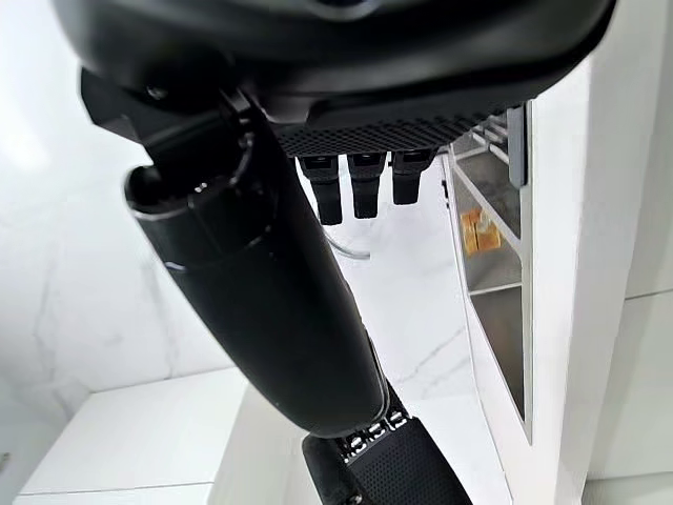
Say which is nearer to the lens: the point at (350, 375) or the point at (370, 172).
The point at (350, 375)
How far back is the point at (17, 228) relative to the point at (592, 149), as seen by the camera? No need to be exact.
26 inches
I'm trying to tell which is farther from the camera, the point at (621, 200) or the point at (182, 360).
The point at (182, 360)
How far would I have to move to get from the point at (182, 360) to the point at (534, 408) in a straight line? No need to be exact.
40 inches
